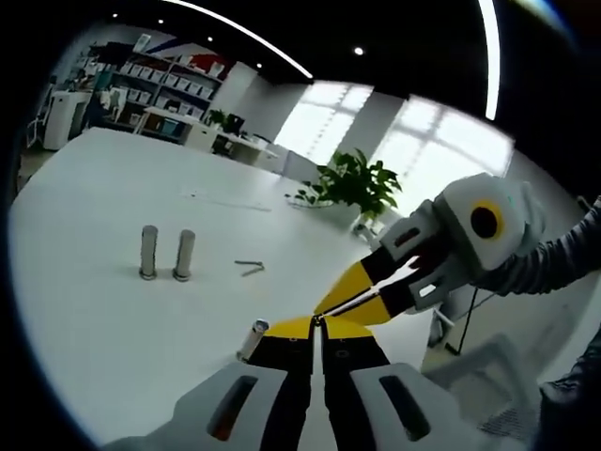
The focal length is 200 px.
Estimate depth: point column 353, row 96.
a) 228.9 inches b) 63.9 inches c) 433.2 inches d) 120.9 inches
d
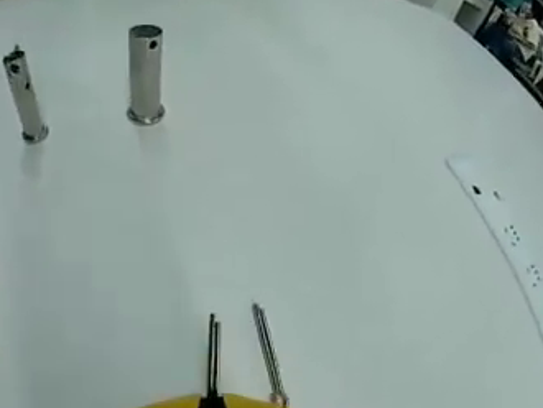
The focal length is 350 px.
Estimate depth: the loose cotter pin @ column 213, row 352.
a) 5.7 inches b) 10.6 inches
a
